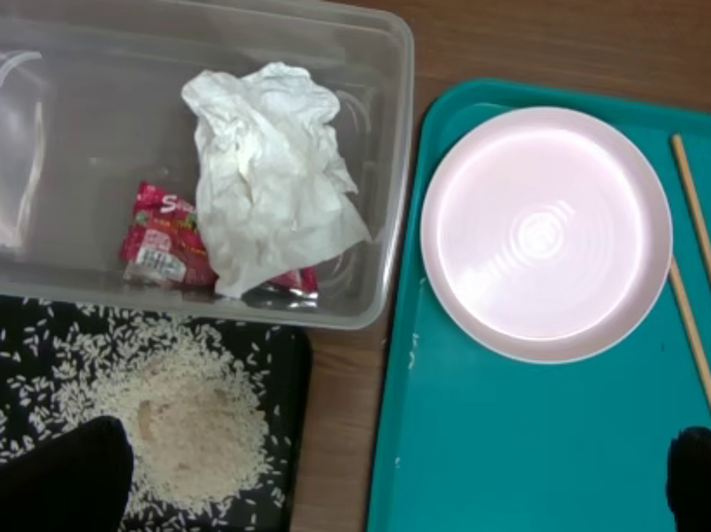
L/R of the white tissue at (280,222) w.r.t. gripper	left
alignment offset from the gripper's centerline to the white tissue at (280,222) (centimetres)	left: 8, then down: 8
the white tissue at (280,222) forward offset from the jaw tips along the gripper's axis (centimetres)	27
